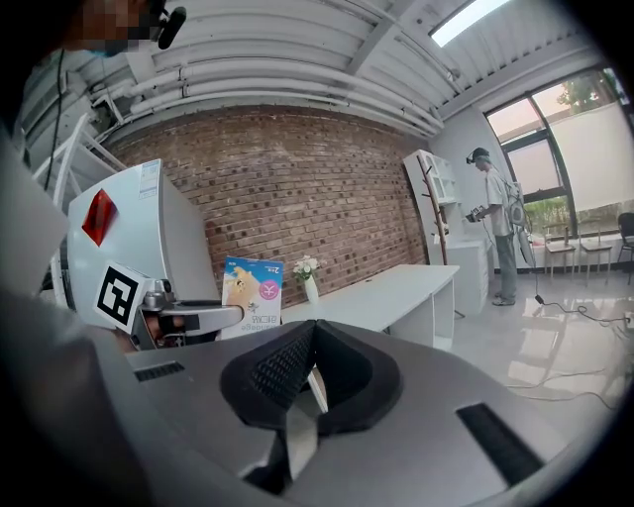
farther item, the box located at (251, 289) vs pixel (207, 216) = pixel (207, 216)
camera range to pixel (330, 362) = 0.078 metres
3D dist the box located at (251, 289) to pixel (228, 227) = 0.880 metres
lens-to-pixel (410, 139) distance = 1.797 metres
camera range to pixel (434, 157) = 1.441 metres
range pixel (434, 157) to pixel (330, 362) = 2.364 metres
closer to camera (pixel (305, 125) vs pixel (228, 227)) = pixel (228, 227)
